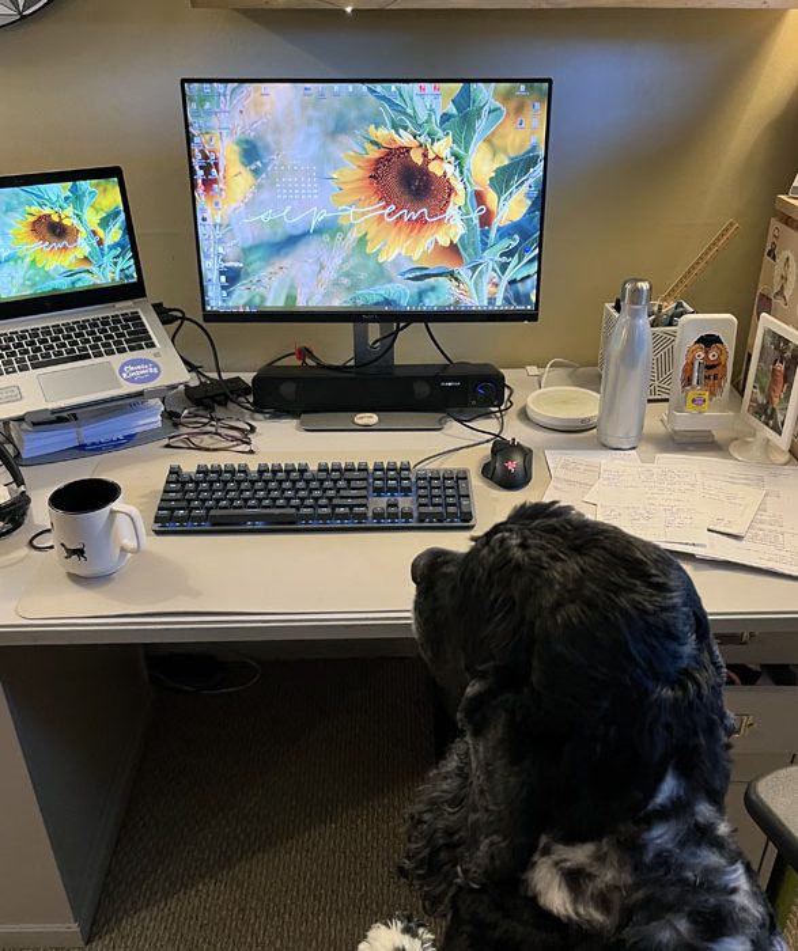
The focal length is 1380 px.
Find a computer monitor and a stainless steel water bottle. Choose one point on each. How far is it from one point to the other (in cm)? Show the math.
Computer monitor: pixel (367, 201), depth ≈ 204.0 cm
Stainless steel water bottle: pixel (627, 370), depth ≈ 200.8 cm
Gap across the image ≈ 45.4 cm
Depth gap = 204.0 - 200.8 = 3.2 cm
Distance = √(gap across the image² + depth gap²) = √(45.4² + 3.2²) = 45.5 cm
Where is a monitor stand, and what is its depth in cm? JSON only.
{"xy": [367, 416], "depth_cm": 214.9}
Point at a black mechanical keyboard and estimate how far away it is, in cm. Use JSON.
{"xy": [313, 497], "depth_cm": 189.5}
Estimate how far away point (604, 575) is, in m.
1.416
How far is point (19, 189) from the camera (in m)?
2.011
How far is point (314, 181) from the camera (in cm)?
203.1
